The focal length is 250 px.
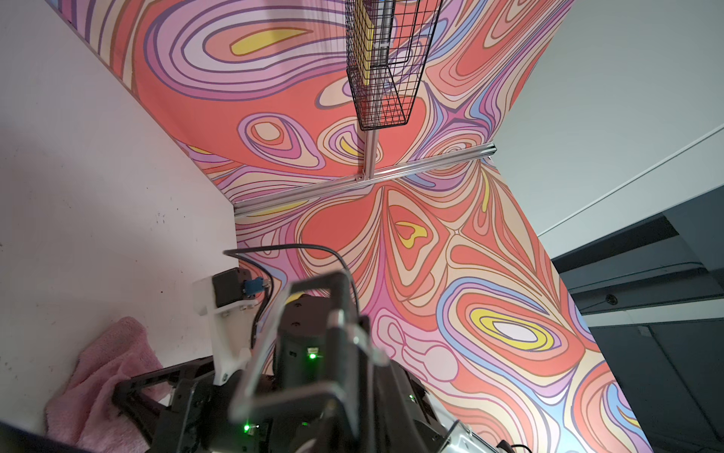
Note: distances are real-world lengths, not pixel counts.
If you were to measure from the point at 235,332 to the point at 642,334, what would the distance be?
348.8 cm

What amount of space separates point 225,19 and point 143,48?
0.14m

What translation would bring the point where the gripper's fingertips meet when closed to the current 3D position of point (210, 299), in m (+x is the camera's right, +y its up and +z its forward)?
(-0.149, -0.019, 0.152)

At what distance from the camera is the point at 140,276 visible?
34.5cm

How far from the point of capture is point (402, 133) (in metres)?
0.78

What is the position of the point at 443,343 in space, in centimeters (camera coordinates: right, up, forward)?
(22.3, -31.2, 70.3)

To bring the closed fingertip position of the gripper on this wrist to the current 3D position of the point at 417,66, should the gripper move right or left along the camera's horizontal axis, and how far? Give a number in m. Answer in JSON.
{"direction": "right", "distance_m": 0.125}

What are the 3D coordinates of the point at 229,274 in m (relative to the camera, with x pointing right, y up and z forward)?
(-0.135, -0.048, 0.256)

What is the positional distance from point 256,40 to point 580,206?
2209 mm

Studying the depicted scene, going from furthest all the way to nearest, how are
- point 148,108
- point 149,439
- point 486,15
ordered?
1. point 486,15
2. point 148,108
3. point 149,439

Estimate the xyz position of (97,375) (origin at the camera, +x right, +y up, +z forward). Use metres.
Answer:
(-0.266, -0.142, 0.252)

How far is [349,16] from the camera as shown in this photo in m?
0.38

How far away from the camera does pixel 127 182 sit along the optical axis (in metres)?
0.36

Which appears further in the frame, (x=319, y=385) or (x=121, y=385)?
(x=121, y=385)

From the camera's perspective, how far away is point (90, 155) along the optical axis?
316 millimetres

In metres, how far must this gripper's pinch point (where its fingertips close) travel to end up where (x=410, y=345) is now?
0.67

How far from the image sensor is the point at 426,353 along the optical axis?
2.271 feet

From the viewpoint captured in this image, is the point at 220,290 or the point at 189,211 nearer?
the point at 220,290

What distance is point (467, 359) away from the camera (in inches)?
27.21

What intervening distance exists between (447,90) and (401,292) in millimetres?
549

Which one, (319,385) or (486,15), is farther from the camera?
(486,15)

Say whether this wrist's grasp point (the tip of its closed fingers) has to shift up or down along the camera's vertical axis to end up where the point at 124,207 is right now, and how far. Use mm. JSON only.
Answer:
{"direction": "up", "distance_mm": 71}

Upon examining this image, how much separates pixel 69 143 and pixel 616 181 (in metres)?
2.29

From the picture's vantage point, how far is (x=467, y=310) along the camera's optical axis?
0.74m

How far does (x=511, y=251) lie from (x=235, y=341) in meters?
0.82

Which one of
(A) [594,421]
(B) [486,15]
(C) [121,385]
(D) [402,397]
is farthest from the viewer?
(A) [594,421]

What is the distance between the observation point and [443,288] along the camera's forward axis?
76.1 centimetres
